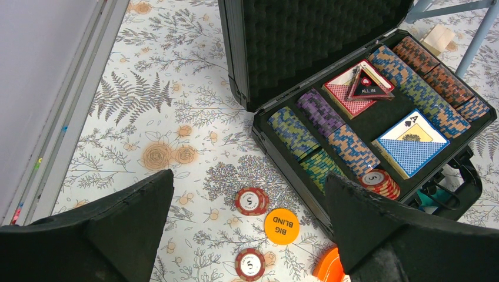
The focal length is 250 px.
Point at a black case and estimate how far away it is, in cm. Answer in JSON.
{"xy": [296, 40], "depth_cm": 33.3}
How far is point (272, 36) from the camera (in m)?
0.30
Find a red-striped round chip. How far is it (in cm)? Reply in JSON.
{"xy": [250, 259], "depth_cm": 33.0}
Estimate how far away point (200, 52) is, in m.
0.45
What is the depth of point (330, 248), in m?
0.34
